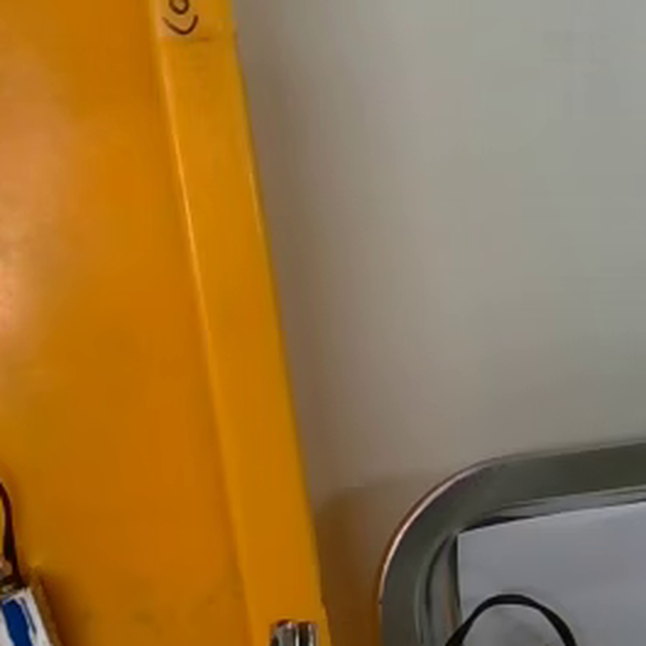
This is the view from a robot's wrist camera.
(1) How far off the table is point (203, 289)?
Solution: Its height is 6.8 cm.
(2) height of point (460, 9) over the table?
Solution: Its height is 0.0 cm.
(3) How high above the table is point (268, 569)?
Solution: It's 6.6 cm up.
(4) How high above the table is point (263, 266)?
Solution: Its height is 6.8 cm.
